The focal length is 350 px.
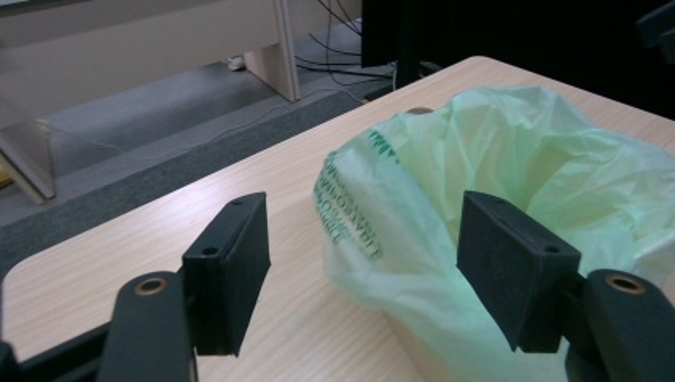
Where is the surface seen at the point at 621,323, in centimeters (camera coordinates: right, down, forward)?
(4.5, 2.1, 5.4)

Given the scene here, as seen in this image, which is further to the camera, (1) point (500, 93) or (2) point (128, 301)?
(1) point (500, 93)

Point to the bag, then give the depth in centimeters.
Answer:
(510,183), 26.6 centimeters

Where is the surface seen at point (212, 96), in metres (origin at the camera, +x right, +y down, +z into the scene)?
(-0.712, -0.546, 1.973)

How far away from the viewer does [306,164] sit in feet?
1.529

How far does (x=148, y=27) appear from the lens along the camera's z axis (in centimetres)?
130.6

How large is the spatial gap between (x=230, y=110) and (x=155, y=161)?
0.490 meters

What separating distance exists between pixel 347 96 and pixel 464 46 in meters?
0.638

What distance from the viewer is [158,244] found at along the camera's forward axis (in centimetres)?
38.1

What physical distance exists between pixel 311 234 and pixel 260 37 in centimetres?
146.6

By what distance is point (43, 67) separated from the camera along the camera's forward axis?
46.72 inches

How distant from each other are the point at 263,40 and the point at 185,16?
357 millimetres

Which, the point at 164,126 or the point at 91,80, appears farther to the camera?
the point at 164,126

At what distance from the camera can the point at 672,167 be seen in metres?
0.198

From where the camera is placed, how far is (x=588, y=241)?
179 mm

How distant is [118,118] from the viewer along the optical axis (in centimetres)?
185.6

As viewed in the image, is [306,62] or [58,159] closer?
[58,159]

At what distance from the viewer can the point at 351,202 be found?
222 millimetres
